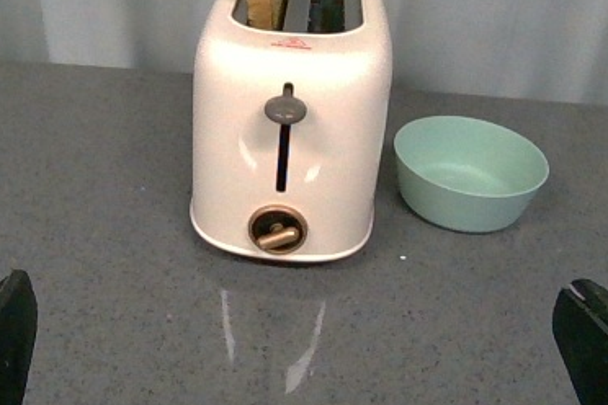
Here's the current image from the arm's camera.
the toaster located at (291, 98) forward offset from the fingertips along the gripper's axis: 26.2 centimetres
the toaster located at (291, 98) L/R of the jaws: Right
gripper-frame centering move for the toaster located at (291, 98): Right 2.6 centimetres, down 8.6 centimetres
